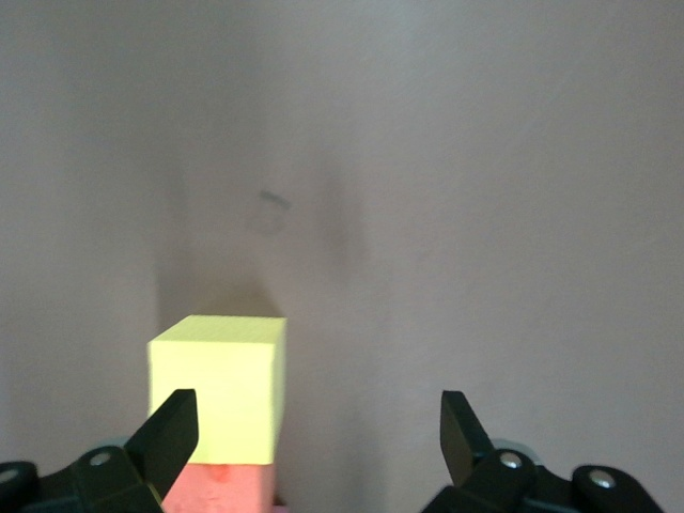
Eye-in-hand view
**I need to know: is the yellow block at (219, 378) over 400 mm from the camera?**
no

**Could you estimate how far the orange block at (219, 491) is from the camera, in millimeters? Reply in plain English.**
Along the camera's viewing axis, the orange block at (219, 491) is 198 mm out.

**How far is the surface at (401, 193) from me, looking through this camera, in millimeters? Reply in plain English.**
The depth of the surface at (401, 193) is 256 mm.

